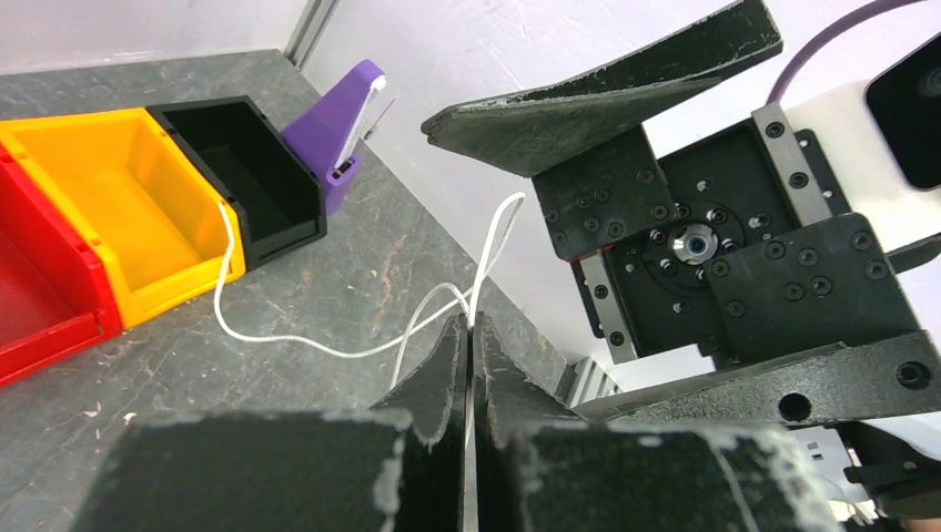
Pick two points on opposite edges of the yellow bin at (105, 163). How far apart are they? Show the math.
Physical size ≈ 18.5 cm
Edges: (73, 115), (196, 295)
Size in the image = √((196 − 73)² + (295 − 115)²) = 218 px
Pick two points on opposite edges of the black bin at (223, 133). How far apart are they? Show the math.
Physical size ≈ 18.6 cm
Edges: (205, 100), (297, 248)
Size in the image = √((297 − 205)² + (248 − 100)²) = 174 px
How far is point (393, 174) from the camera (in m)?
0.785
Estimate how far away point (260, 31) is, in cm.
71.4
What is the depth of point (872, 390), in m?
0.133
